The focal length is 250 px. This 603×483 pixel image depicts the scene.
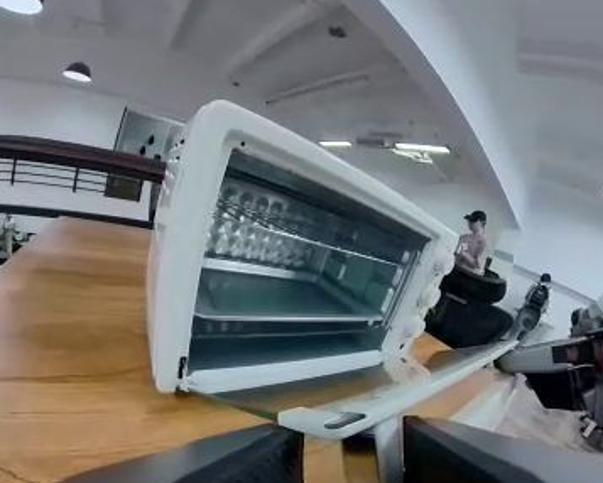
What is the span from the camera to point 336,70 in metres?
3.91

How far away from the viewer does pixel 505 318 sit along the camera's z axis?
0.81 meters

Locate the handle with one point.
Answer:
(389, 470)

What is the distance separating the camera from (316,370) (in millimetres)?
309

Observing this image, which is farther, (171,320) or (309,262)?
(309,262)

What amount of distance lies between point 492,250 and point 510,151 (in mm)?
2244

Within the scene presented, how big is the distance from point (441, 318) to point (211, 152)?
1.19 m

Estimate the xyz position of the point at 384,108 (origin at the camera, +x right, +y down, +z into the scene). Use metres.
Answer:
(1.443, -2.532, 4.501)

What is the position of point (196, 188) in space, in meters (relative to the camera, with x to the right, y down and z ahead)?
(-0.076, -0.040, 0.189)

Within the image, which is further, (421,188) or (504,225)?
(421,188)

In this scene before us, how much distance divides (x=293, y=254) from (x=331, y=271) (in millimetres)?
91

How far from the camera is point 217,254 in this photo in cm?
45.6

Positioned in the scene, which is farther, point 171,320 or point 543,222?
point 543,222

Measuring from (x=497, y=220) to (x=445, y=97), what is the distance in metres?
3.56

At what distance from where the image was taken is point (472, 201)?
440.7 cm

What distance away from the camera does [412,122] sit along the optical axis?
453.0 centimetres

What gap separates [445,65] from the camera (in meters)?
1.51

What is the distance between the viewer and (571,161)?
2.74m
